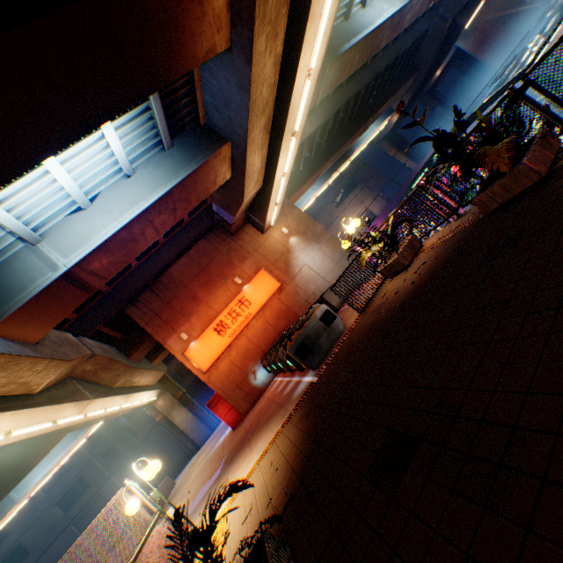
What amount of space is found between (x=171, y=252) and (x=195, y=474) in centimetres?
1270

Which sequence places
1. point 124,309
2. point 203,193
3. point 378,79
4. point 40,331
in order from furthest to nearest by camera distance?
point 378,79
point 124,309
point 203,193
point 40,331

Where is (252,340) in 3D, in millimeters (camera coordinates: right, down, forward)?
(-1691, 3408, 16156)

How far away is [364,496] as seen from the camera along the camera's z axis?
2.84 metres

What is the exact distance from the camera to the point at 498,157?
4.23 m

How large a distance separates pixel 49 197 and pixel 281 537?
10.0m

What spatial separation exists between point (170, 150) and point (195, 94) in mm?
2115

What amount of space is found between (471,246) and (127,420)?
4170cm

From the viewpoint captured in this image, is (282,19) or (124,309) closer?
(282,19)

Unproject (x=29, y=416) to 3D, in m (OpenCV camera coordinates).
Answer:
(-8.38, 4.49, 9.36)

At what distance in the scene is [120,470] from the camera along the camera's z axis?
33969mm

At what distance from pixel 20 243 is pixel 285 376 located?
10591 millimetres

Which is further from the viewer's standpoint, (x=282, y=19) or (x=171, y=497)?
(x=171, y=497)

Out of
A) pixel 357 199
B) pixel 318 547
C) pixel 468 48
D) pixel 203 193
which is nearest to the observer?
pixel 318 547

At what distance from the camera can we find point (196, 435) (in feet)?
84.5

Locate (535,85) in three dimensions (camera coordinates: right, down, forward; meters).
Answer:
(4.09, -3.15, 4.53)

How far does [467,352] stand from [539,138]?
374 cm

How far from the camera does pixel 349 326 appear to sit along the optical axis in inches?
343

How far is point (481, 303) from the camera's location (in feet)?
11.4

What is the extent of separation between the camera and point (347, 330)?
8508 millimetres

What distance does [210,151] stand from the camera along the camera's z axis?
34.9 feet

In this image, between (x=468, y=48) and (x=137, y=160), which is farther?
(x=468, y=48)

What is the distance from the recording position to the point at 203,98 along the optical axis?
10.0 m
